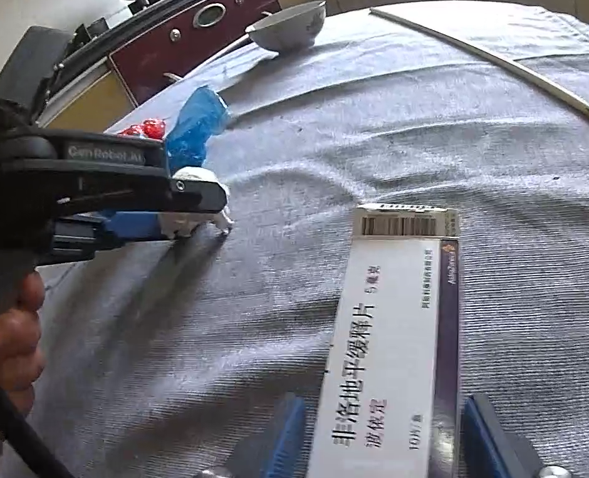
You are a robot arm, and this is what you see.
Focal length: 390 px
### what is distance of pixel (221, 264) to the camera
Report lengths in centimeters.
Maybe 21.6cm.

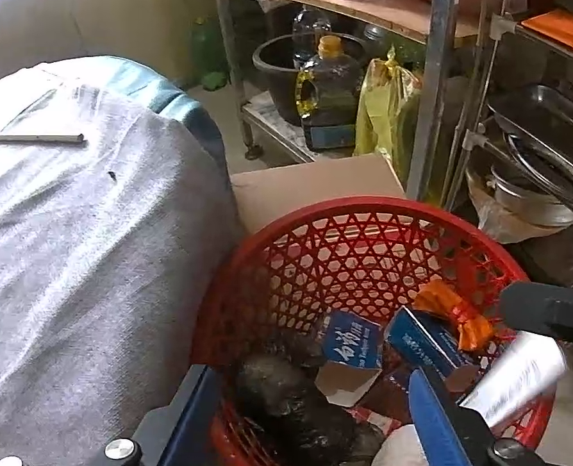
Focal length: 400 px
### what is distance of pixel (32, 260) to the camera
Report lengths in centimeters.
Maybe 23.1cm.

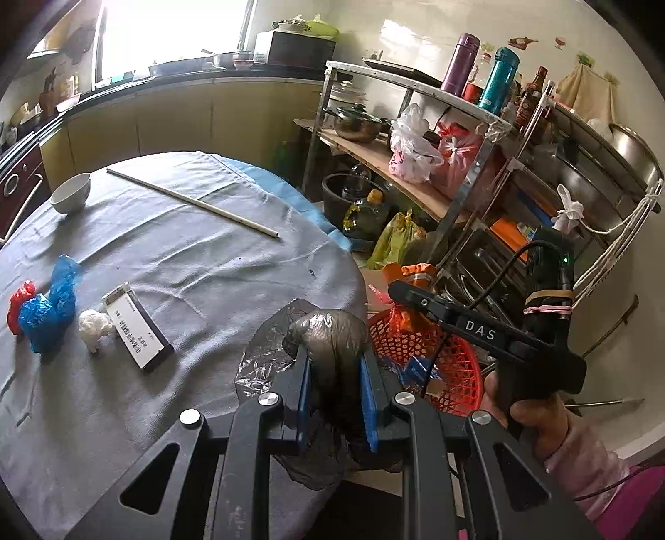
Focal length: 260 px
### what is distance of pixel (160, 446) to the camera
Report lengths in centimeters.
Maybe 4.9cm.

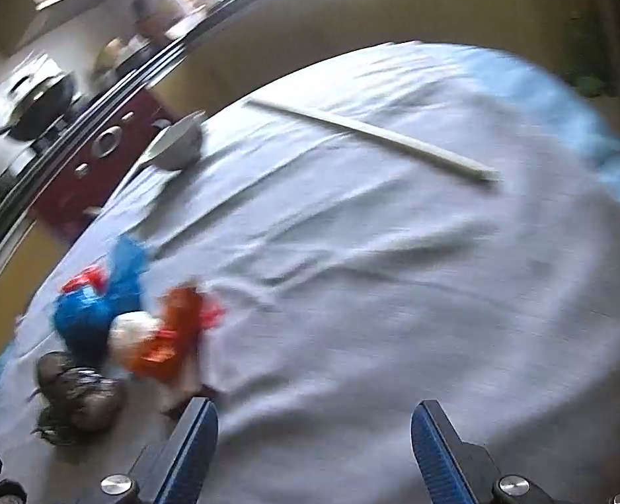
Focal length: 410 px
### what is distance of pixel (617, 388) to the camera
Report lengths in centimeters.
Maybe 11.9cm.

